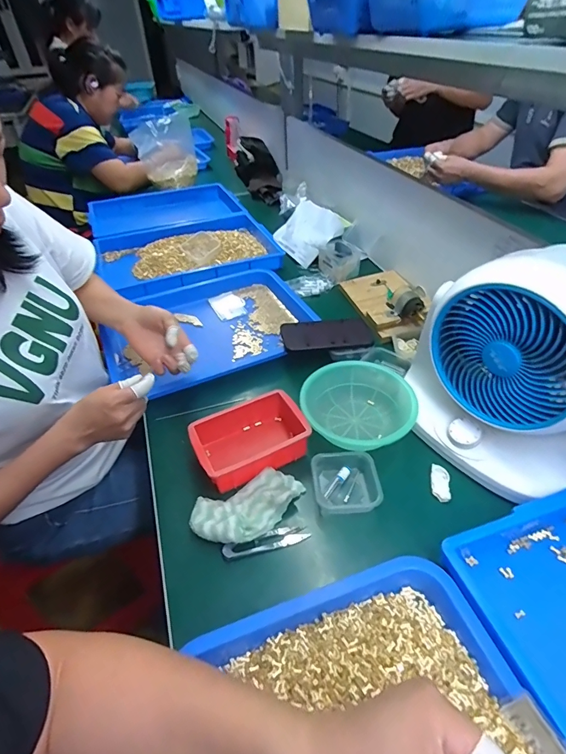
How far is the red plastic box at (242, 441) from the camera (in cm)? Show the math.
Edge pixels: (199, 463), (303, 415)
Actual size across the line of sight ≈ 16.3 cm
Size in pixels = √((303 − 199)² + (463 − 415)²) = 115 px
Focal length ≈ 400 px
Distance = focal length × actual size / size in pixels = 400 × 16.3 / 115 = 56.7 cm
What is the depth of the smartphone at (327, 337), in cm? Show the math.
Edge pixels: (281, 338), (372, 331)
Actual size across the line of sight ≈ 16.3 cm
Size in pixels = √((372 − 281)² + (338 − 331)²) = 91 px
Distance = focal length × actual size / size in pixels = 400 × 16.3 / 91 = 71.6 cm
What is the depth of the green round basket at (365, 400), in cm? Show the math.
Edge pixels: (299, 404), (417, 404)
Actual size across the line of sight ≈ 17.8 cm
Size in pixels = 417 − 299 = 118 px
Distance = focal length × actual size / size in pixels = 400 × 17.8 / 118 = 60.3 cm
